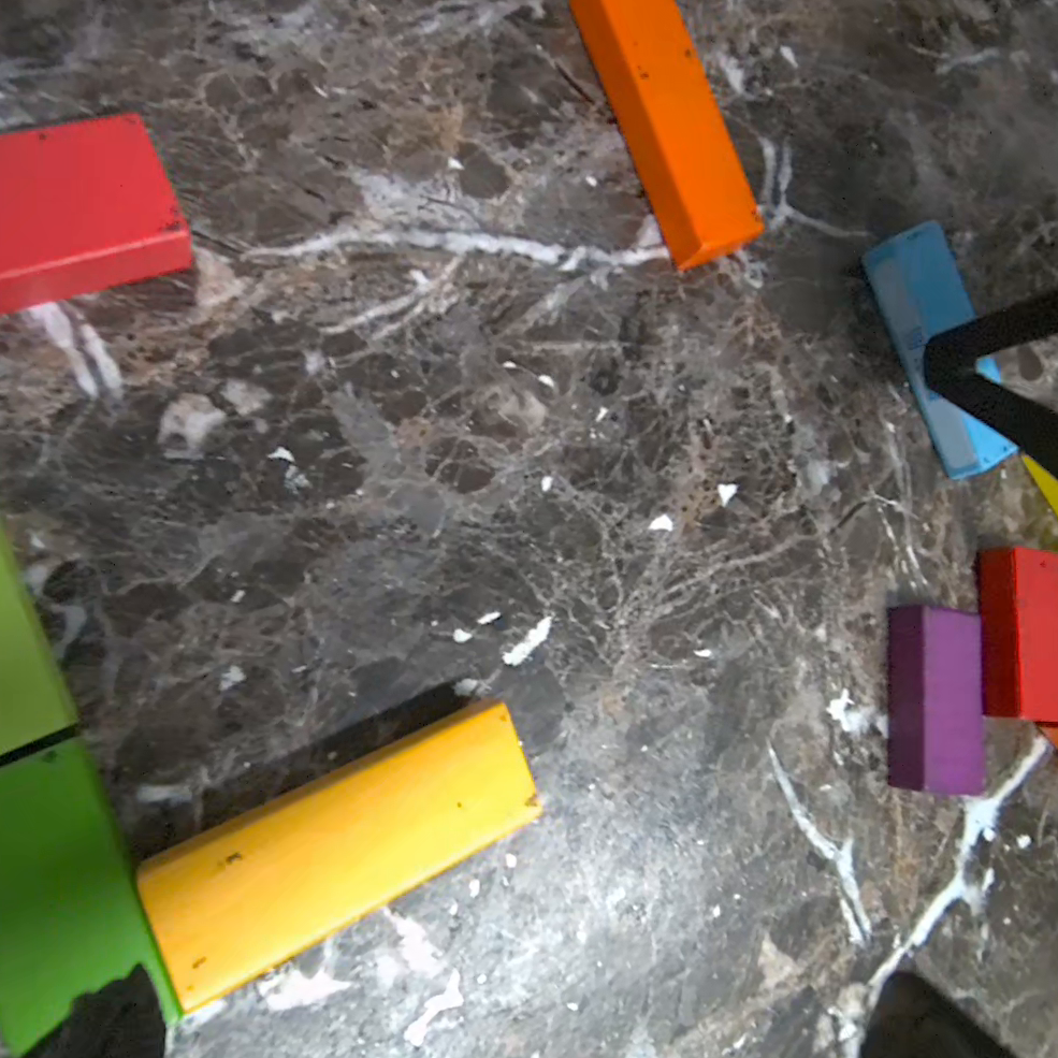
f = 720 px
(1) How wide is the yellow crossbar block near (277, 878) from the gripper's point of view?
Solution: The physical width of the yellow crossbar block near (277, 878) comes out to 31 mm.
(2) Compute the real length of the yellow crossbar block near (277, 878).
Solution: The maximum extent of the yellow crossbar block near (277, 878) is roughly 88 mm.
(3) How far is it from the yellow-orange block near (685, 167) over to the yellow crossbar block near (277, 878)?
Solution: The segment joining the yellow-orange block near (685, 167) and the yellow crossbar block near (277, 878) has a length of 223 mm.
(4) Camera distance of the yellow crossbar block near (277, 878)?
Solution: From the lens, the yellow crossbar block near (277, 878) is about 159 mm away.
